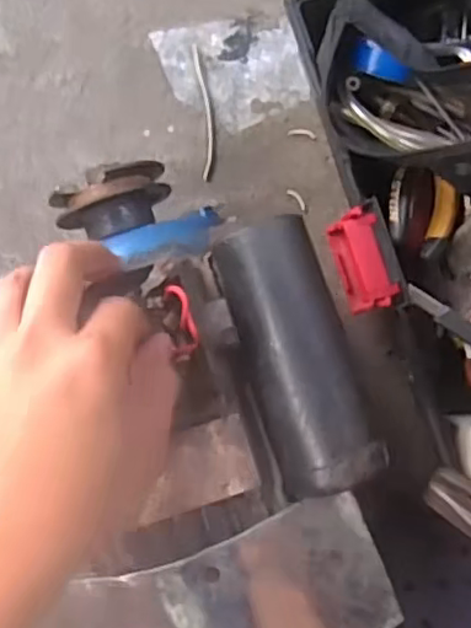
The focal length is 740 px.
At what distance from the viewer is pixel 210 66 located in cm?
57.9

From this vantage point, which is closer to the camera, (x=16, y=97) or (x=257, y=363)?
(x=257, y=363)

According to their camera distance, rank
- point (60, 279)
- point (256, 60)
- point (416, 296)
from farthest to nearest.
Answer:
point (256, 60) → point (416, 296) → point (60, 279)

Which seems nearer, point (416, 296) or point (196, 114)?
point (416, 296)

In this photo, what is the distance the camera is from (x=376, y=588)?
424 mm

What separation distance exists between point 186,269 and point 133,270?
0.04 meters

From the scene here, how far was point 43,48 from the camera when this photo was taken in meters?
0.59

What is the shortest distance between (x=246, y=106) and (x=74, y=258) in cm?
29.7

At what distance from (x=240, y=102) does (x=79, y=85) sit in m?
0.13

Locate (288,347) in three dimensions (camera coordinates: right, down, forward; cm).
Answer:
(2.7, 1.7, 38.5)

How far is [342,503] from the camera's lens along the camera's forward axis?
0.42 m

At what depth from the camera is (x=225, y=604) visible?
0.40 metres

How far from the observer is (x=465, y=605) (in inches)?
20.24

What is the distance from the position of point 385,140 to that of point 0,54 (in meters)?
0.33

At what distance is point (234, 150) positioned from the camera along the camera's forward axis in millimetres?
579

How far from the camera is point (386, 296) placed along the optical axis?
474mm

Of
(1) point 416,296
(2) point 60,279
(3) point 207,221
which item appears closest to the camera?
(2) point 60,279

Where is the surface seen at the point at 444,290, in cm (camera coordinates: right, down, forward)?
(14.8, -1.7, 52.1)

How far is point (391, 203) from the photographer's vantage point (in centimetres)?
48.3

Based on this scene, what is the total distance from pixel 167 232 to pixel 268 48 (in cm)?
22.2

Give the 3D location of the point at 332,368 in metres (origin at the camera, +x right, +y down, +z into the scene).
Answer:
(0.050, 0.027, 0.381)

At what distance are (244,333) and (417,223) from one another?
0.20m
